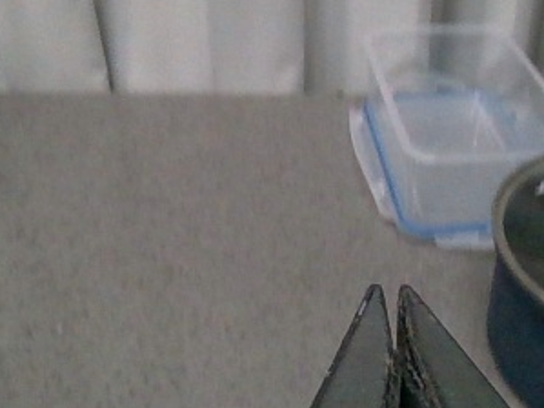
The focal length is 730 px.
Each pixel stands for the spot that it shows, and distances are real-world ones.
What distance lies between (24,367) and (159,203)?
0.549 ft

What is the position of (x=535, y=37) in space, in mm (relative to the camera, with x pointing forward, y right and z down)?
(691, 261, -164)

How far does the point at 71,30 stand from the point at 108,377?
36.4 cm

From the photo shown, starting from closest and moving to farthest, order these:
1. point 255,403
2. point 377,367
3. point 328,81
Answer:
point 377,367 → point 255,403 → point 328,81

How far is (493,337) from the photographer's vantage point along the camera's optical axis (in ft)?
1.380

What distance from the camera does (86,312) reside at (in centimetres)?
47.8

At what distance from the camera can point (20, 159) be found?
0.624m

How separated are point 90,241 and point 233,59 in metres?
0.239

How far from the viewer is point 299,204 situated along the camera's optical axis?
55.8cm

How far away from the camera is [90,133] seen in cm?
65.5

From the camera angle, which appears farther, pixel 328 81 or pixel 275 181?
pixel 328 81

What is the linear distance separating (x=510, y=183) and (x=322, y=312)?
142 millimetres

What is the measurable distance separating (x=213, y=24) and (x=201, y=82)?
0.068 meters

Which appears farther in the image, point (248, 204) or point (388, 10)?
point (388, 10)

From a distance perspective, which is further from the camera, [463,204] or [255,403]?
[463,204]

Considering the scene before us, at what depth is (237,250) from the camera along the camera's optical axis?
517 millimetres

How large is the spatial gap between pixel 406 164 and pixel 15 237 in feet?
0.942

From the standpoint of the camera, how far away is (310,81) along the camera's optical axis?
0.711 meters

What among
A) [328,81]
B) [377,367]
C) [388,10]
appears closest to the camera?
[377,367]

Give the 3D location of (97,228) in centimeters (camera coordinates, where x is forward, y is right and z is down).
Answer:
(54.6, -12.8, 1.7)

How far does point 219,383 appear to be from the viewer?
42.7 cm

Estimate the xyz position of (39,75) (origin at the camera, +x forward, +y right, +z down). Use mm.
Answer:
(704, -224, -125)

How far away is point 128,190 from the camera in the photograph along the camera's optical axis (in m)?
0.583
